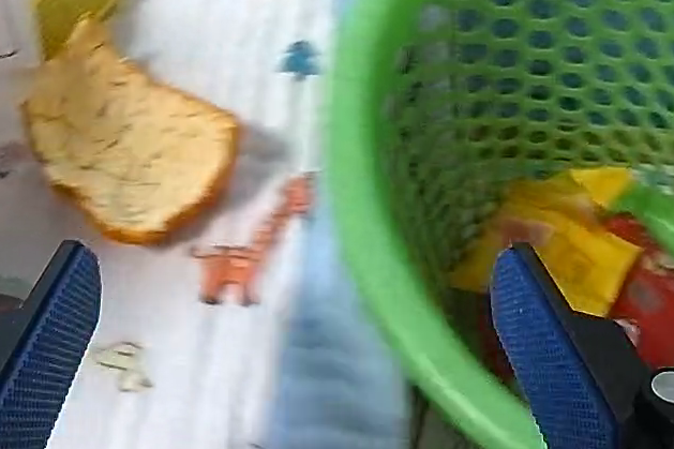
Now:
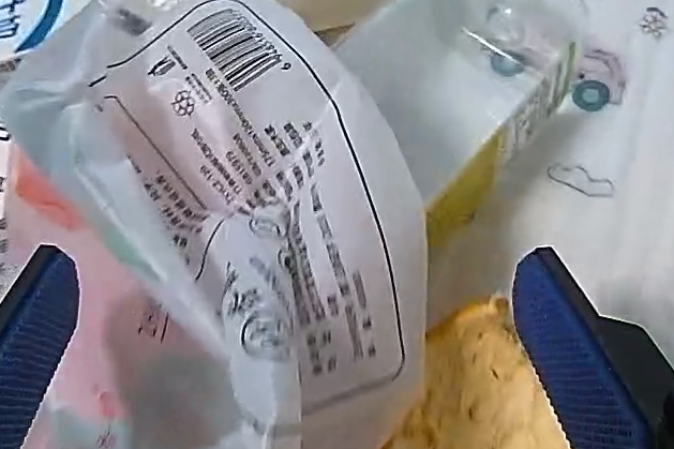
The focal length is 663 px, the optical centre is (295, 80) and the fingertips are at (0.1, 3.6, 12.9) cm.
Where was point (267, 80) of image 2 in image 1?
out of view
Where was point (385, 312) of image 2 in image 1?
[0, 18]
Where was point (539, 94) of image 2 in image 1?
out of view
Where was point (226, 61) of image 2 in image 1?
out of view
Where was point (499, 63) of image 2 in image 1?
out of view
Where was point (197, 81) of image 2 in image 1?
out of view
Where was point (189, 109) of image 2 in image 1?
out of view
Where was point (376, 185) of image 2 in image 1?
out of view
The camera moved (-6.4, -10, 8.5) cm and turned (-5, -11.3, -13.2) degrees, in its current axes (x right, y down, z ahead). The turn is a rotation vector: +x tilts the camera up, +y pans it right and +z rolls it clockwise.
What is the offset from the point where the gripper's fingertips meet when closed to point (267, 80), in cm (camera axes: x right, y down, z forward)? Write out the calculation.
Same point in image 1: out of view, so can't triangulate
Estimated depth ≈ 14.9 cm
Right of the camera = (x − centre x) × depth ÷ focal length = (267 − 295) × 14.9 ÷ 663 = -0.6 cm
Down from the camera = (y − centre y) × depth ÷ focal length = (80 − 80) × 14.9 ÷ 663 = 0.0 cm
Offset = (right, down, depth) − fingertips = (-0.6, 0.0, 14.9) − (0.1, 3.6, 12.9) = (-0.7, -3.6, 2.0) cm
If I closed now, would that point be between the fingertips? no
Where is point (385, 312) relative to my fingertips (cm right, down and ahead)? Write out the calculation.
Same point in image 1: (0, 18)
Lens distortion: noticeable, but triangulation still works here
Corrected for the turn = (0, 18) rotated by (5, 11.3, 13.2) degrees = (168, -83)
Shift in y = -83 − 312 = -395 px
Pixels from centre = -83 − 80 = -163 px
Depth = (focal length × move down − pixels from centre × move ahead) ÷ shift = (663 × (-10) − (-163) × 8.5) ÷ (-395) = (-6630 − (-1385.5)) ÷ (-395) = -5244.5 ÷ (-395) = 13.3 cm
Right of the camera ≈ 1.9 cm
Down from the camera ≈ 4.9 cm
Offset = (right, down, depth) − fingertips = (1.9, 4.9, 13.3) − (0.1, 3.6, 12.9) = (1.8, 1.3, 0.4) cm
If I closed now, would that point be between the fingertips? maybe
